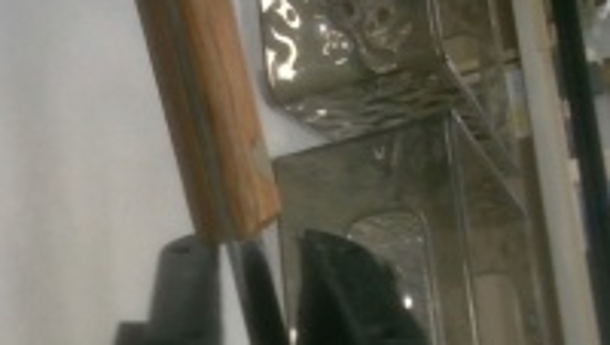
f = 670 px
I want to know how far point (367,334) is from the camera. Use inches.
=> Around 3.0 in.
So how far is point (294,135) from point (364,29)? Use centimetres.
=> approx 6.3 cm
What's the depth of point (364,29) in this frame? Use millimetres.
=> Somewhere near 279 mm.
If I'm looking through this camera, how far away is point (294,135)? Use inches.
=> About 12.5 in.
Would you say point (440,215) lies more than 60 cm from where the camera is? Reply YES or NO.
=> NO.
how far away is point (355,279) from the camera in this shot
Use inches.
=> Maybe 3.4 in.
